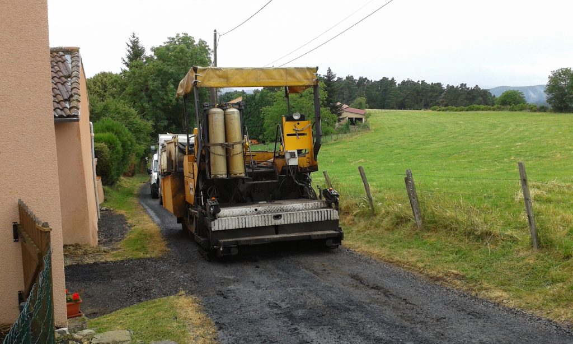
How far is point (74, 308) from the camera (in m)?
6.621
